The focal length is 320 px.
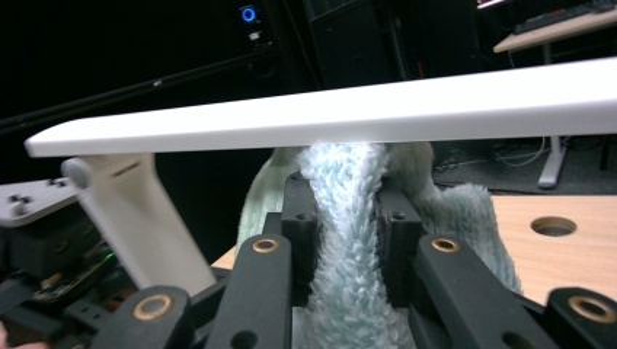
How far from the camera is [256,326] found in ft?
0.17

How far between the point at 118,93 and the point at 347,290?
1.28 metres

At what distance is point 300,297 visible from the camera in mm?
84

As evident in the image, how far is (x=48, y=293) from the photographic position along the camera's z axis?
177mm

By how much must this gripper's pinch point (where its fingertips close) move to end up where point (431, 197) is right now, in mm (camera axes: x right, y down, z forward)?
(37, 0, 5)

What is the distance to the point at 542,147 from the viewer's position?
6.177 feet

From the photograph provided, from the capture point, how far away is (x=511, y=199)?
508 mm

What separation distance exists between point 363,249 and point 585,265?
0.41 metres

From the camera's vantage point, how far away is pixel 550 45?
1492 mm

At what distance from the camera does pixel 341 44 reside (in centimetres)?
169.6

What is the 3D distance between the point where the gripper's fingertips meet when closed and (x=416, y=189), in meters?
0.03

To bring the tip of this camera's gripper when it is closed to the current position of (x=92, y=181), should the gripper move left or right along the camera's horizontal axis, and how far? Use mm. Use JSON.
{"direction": "left", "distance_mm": 109}

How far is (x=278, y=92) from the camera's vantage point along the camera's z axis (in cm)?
173.7

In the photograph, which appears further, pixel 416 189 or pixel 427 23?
pixel 427 23

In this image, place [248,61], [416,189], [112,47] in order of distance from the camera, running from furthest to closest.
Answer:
1. [248,61]
2. [112,47]
3. [416,189]

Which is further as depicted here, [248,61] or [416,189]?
[248,61]

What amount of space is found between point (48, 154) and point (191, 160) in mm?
1278

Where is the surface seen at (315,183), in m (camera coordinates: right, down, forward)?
(0.002, 0.003, 0.094)

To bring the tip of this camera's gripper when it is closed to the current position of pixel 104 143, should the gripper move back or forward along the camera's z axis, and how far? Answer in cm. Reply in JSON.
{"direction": "forward", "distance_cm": 2.0}

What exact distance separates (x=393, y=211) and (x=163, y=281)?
154 millimetres

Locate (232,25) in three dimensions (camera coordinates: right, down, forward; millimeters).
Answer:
(-364, -727, 1521)

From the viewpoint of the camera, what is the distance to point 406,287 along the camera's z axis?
82 millimetres

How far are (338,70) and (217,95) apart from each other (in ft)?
2.22

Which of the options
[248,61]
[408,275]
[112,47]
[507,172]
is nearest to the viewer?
[408,275]

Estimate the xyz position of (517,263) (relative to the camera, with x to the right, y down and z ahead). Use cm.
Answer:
(25.9, 10.9, 38.6)

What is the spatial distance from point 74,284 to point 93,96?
43.60 inches

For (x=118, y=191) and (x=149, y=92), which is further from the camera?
(x=149, y=92)
